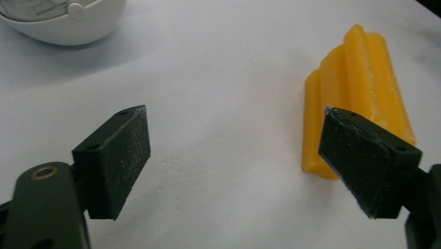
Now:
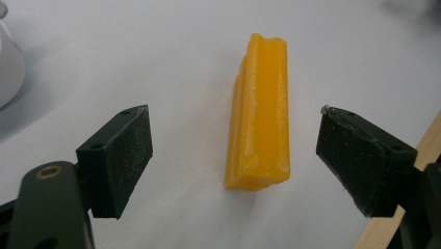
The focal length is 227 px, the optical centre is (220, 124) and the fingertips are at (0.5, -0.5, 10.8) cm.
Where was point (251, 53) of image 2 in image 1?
[355, 41]
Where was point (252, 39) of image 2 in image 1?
[353, 31]
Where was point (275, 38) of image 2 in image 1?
[373, 33]
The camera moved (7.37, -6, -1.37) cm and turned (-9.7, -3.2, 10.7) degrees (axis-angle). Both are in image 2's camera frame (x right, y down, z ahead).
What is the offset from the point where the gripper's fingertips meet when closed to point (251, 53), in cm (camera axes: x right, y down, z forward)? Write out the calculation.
Match in image 1: (355, 41)
Lens distortion: small
Corrected for the turn = (355, 41) rotated by (9.7, 3.2, -10.7) degrees = (362, -39)
Disparity in x = 362 - 251 = 111 px
Pixels from centre = 362 - 220 = 142 px
Depth = (focal length * move right - pixels from centre * move ahead) / disparity = (227 * 7.37 - 142 * (-1.37)) / 111 = (1672.99 - (-194.54)) / 111 = 1867.53 / 111 = 16.8 cm
Right of the camera = (x - centre x) * depth / focal length = (251 - 220) * 16.8 / 227 = 2.3 cm
Down from the camera = (y - centre y) * depth / focal length = (53 - 124) * 16.8 / 227 = -5.3 cm
Offset = (right, down, depth) - fingertips = (2.3, -5.3, 16.8) - (0.5, -0.5, 10.8) = (1.8, -4.8, 6.0) cm
Would the fingertips close on that exact spot? no
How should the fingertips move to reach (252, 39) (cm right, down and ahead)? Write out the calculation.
Match in image 1: (353, 31)
Lens distortion: small
Corrected for the turn = (353, 31) rotated by (9.7, 3.2, -10.7) degrees = (359, -51)
Disparity in x = 359 - 252 = 107 px
Pixels from centre = 359 - 220 = 139 px
Depth = (focal length * move right - pixels from centre * move ahead) / disparity = (227 * 7.37 - 139 * (-1.37)) / 107 = (1672.99 - (-190.43)) / 107 = 1863.42 / 107 = 17.4 cm
Right of the camera = (x - centre x) * depth / focal length = (252 - 220) * 17.4 / 227 = 2.5 cm
Down from the camera = (y - centre y) * depth / focal length = (39 - 124) * 17.4 / 227 = -6.5 cm
Offset = (right, down, depth) - fingertips = (2.5, -6.5, 17.4) - (0.5, -0.5, 10.8) = (2.0, -6.0, 6.6) cm
Would the fingertips close on that exact spot? no
